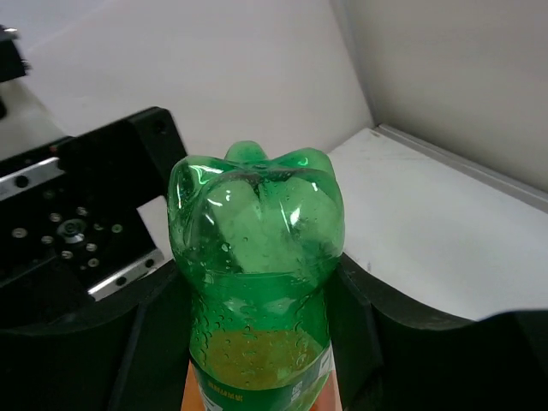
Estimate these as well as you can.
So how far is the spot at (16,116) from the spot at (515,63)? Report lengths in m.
It comes to 0.641 metres.
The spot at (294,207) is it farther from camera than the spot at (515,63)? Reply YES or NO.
NO
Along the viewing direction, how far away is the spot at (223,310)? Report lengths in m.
That's 0.098 metres.
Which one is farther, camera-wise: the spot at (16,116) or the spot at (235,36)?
The spot at (235,36) is the farther one.
